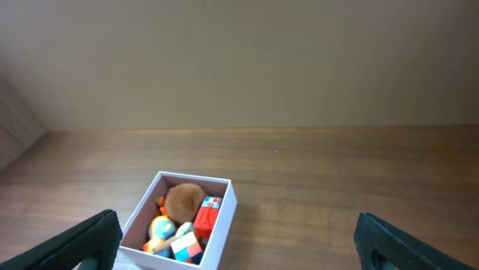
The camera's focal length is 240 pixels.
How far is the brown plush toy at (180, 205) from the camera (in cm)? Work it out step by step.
Actual size ≈ 8.7 cm
Edges: (173, 220), (192, 184)
Apparent size = √((192 − 173)² + (220 − 184)²) = 41 px
Depth = focal length × actual size / apparent size = 240 × 8.7 / 41 = 50.9 cm
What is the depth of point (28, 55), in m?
0.778
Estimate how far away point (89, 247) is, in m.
0.076
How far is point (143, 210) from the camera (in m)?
0.544
